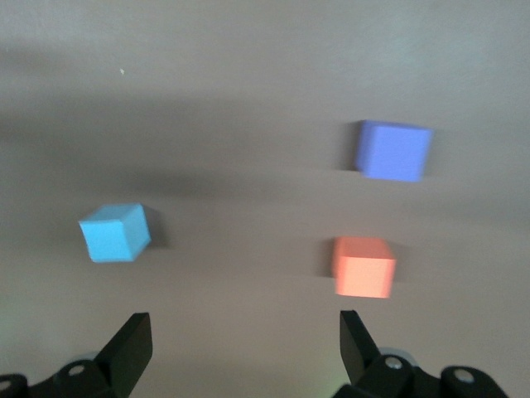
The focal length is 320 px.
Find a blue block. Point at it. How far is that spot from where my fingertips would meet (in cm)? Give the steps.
Where the fingertips would meet: pixel (246, 317), depth: about 16.4 cm
Blue block: pixel (114, 230), depth: about 41.1 cm
Ahead = object depth - fingertip depth = 41.1 - 16.4 = 24.7 cm
Right of the fingertips: about -18.5 cm
Down from the fingertips: about -2.1 cm
Distance = sqrt(ahead^2 + right^2 + down^2) = sqrt(24.7^2 + (-18.5)^2 + (-2.1)^2) = 30.9 cm
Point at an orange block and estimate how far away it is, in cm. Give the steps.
Position in the image: (363, 260)
Edges: (363, 296), (365, 237)
Span in the image = sqrt((365 - 363)^2 + (296 - 237)^2) = 59 px
True span: about 8.2 cm
Distance from the camera = focal length * true span / span in the image = 320 * 8.2 / 59 = 44.5 cm
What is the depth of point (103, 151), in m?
0.449
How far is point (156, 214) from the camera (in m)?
0.479
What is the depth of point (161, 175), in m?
0.456
